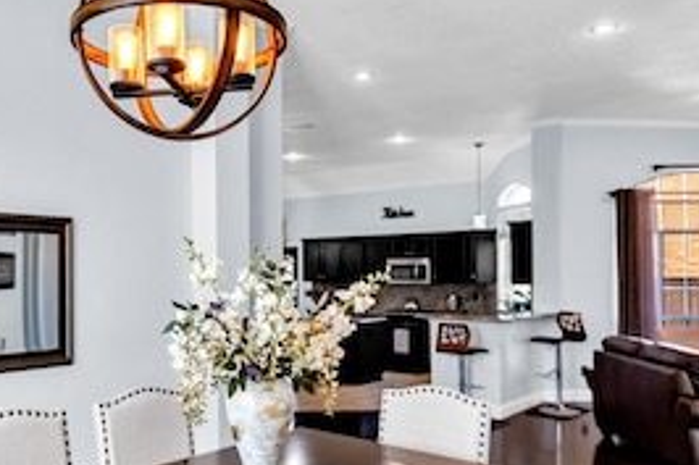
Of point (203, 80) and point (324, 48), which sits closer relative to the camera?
point (203, 80)

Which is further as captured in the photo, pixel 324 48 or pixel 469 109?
pixel 469 109

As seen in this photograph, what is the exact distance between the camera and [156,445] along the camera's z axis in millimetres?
2457

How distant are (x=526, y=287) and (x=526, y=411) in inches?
95.3

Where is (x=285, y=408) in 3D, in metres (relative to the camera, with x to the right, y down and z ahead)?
(-0.17, 0.44, 1.74)

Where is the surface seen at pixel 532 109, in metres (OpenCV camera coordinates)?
(1.68, -1.17, 7.32)

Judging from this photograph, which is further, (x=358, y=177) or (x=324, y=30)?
(x=358, y=177)

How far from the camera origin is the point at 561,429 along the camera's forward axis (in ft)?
21.5

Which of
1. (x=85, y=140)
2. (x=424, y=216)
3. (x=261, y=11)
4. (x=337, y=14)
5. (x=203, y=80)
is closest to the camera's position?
(x=261, y=11)

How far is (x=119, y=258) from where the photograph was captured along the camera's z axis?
10.9ft

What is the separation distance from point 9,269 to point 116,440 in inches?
39.9

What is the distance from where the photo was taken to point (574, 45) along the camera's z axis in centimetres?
538

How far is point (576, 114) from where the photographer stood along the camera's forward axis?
7.62 metres

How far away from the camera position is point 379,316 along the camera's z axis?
9.91m

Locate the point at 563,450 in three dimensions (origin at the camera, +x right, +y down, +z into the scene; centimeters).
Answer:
(160, 171, 575)

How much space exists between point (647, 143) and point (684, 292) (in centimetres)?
164

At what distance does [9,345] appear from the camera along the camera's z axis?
9.27 feet

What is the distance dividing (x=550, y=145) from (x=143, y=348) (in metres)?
5.65

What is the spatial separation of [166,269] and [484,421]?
5.85ft

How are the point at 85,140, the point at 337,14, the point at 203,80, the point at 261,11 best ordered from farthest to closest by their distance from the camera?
the point at 337,14
the point at 85,140
the point at 203,80
the point at 261,11

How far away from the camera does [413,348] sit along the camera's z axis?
9.66 meters

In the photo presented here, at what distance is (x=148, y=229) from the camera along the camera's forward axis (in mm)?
3483

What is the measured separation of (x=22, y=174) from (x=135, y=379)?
1.13m
